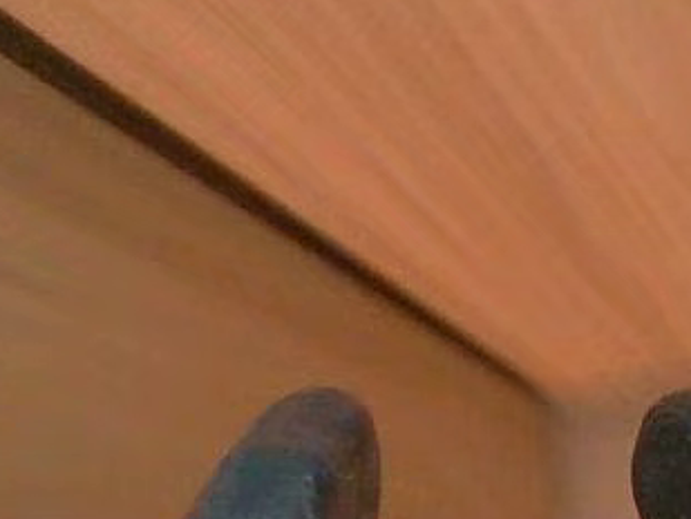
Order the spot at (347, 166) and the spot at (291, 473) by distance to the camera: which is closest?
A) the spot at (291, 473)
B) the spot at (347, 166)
A)
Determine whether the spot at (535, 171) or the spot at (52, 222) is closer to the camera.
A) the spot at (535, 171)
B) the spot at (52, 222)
B)
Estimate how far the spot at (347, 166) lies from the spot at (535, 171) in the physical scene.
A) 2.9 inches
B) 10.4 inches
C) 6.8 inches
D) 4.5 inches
A)
